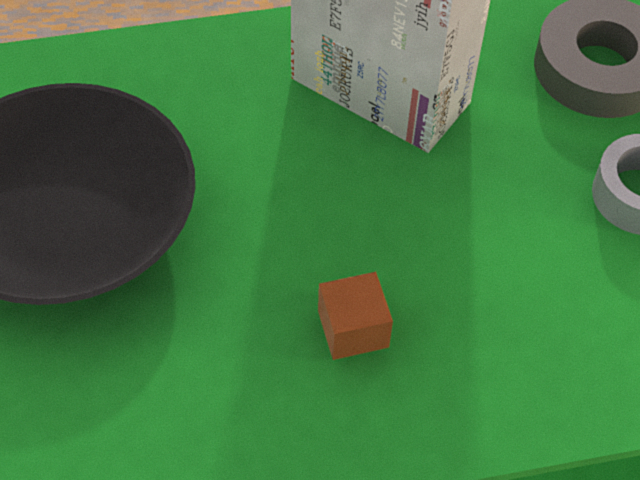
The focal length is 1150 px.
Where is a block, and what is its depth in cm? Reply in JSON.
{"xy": [354, 315], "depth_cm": 49.4}
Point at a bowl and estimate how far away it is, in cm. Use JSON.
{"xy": [86, 191], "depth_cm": 55.6}
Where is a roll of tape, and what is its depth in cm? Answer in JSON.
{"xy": [583, 74], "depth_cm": 58.4}
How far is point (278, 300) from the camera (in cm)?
52.8
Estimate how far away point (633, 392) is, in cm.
50.6
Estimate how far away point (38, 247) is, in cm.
53.7
